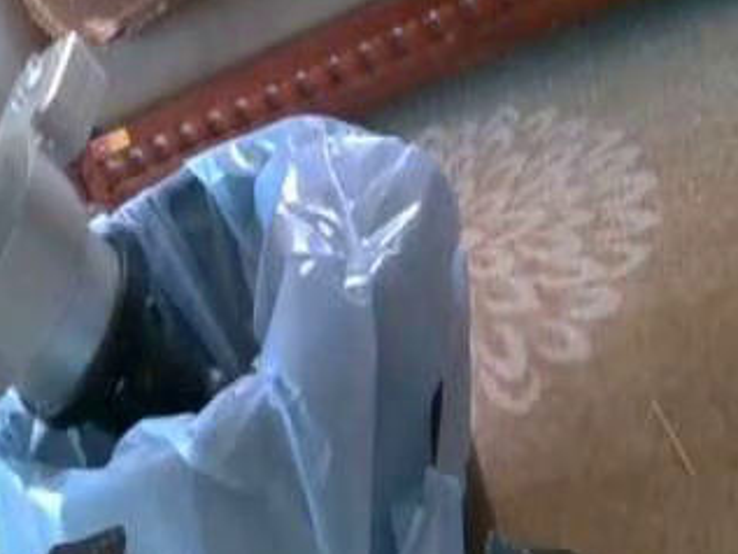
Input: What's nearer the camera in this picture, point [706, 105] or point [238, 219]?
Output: point [238, 219]
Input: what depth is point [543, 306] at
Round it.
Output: 68 cm
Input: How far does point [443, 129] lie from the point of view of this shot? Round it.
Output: 98 cm
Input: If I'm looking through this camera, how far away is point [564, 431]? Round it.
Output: 58 cm
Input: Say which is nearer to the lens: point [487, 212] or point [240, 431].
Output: point [240, 431]
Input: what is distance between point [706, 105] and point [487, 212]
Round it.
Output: 22 cm
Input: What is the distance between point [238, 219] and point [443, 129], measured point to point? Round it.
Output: 59 cm
